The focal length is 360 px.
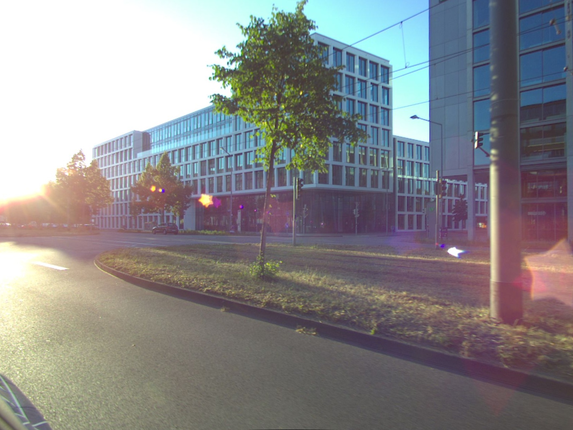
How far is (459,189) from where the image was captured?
78736 millimetres

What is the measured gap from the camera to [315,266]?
1066 cm

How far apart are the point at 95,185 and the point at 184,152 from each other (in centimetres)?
2932

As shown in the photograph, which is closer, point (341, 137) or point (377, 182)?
point (341, 137)

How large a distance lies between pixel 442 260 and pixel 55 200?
185 ft

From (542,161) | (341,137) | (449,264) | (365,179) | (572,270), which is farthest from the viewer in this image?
(365,179)

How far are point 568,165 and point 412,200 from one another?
39.3 metres

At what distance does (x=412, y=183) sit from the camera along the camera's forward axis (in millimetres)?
69965

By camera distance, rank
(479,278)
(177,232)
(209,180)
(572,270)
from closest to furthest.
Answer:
(479,278)
(572,270)
(177,232)
(209,180)

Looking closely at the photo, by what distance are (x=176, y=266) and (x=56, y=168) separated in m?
45.8

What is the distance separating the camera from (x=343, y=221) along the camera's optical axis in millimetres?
59661

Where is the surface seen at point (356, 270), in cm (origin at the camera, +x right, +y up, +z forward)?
(191, -147, 975)

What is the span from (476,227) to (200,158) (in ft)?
169

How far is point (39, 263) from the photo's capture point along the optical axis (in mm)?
12684

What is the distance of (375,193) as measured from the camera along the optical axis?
58816 millimetres

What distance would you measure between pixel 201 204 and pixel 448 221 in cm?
5370

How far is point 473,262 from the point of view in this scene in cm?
1111

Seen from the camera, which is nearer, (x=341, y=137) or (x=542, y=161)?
(x=341, y=137)

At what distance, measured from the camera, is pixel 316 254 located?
47.6 ft

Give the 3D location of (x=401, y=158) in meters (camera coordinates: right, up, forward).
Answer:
(22.13, 10.55, 67.80)

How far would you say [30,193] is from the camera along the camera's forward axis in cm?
6046

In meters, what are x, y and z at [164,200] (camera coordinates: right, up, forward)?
(-17.65, 2.06, 52.45)

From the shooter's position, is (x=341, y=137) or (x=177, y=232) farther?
(x=177, y=232)
